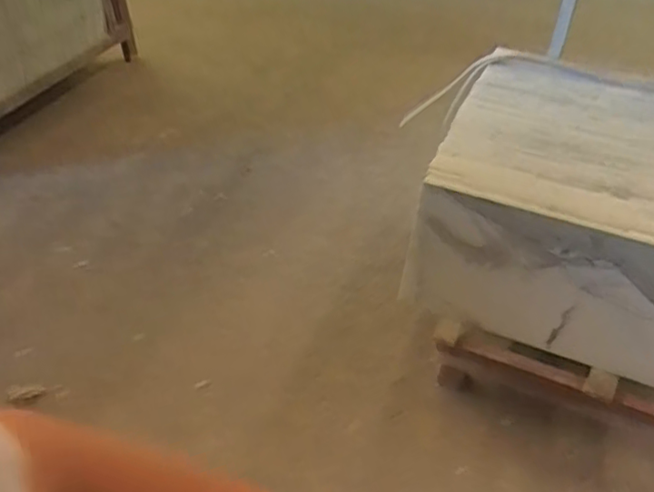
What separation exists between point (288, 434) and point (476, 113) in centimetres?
81.8

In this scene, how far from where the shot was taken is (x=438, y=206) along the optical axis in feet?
3.983

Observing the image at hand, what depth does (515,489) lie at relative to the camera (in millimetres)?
1212

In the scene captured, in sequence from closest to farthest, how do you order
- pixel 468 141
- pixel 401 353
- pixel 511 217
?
pixel 511 217 → pixel 468 141 → pixel 401 353

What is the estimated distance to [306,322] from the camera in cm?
157.0

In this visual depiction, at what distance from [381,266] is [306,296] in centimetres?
22.6

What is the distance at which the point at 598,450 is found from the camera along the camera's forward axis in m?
1.323

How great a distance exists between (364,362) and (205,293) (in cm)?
53.3

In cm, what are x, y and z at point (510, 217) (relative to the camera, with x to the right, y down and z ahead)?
(35.5, -5.4, 117.7)

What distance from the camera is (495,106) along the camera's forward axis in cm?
139.8

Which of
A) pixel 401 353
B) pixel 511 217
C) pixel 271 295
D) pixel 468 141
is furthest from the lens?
pixel 271 295

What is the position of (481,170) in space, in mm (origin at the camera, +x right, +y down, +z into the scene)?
(323, -157, 1269)

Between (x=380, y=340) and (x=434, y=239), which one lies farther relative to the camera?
(x=380, y=340)

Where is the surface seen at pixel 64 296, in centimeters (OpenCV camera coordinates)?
(-70.0, 13.4, 165.5)

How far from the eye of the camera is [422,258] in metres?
1.296

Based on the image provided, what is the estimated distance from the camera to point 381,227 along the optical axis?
5.842ft

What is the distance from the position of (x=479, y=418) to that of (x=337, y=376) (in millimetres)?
335

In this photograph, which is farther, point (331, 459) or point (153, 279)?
point (153, 279)

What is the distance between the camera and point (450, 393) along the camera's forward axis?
1.396 meters

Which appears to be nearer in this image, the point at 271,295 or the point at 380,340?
the point at 380,340

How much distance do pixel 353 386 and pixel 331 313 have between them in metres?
0.227

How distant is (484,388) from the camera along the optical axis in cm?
138.1

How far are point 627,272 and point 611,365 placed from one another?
21.0 cm
